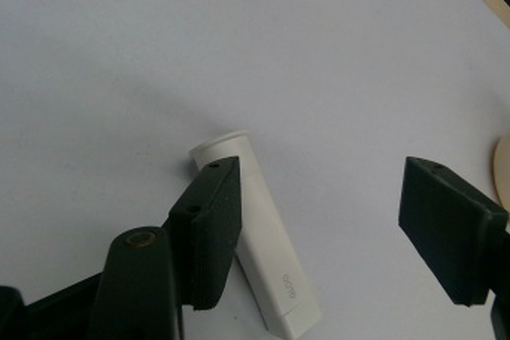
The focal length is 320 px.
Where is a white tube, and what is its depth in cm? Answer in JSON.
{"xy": [267, 257], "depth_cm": 12.7}
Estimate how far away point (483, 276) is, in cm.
7.3
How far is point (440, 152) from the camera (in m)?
0.244
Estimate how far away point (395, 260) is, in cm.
19.4
